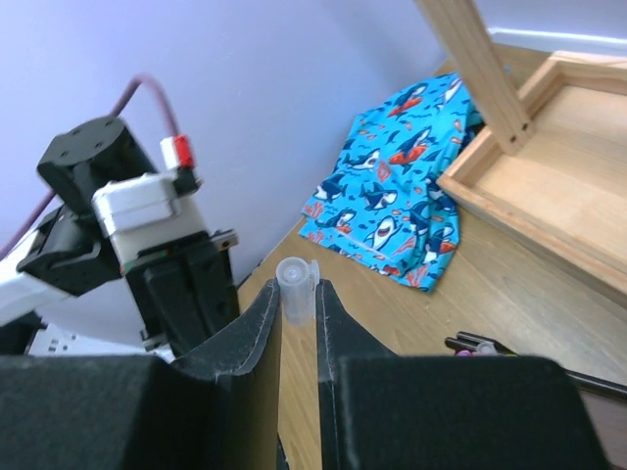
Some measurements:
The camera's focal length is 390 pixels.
Q: Tell me the distance between the surface at (x=514, y=189) and the pale cap at (x=295, y=280).
A: ~0.467 m.
Q: Is the pale cap at (x=295, y=280) or is the surface at (x=606, y=92) the farther one from the camera?
A: The surface at (x=606, y=92).
Q: How much more depth does the surface at (x=351, y=20) have than the surface at (x=514, y=189)?
A: ~0.180 m.
